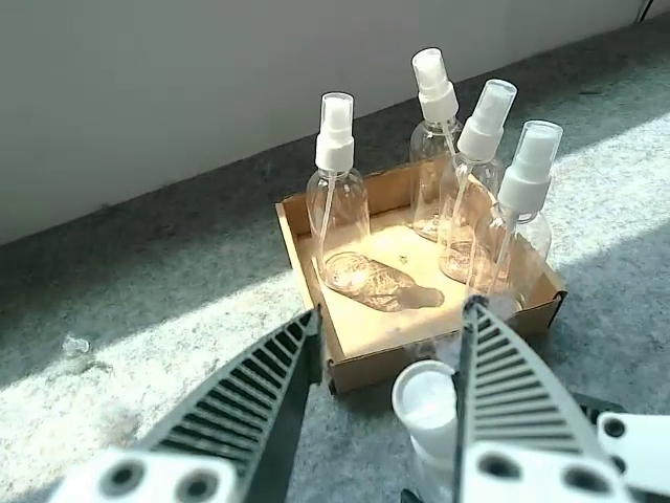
please estimate depth for the spot at pixel (662, 77)

42.7 cm.

Where along the depth axis is the spot at pixel (521, 123), counting from the camera?

41.1 cm.

Need depth of the spot at pixel (277, 135) from the camera.

50.2 cm.

Tell me the distance from the camera to the spot at pixel (432, 249).

33.8 cm.

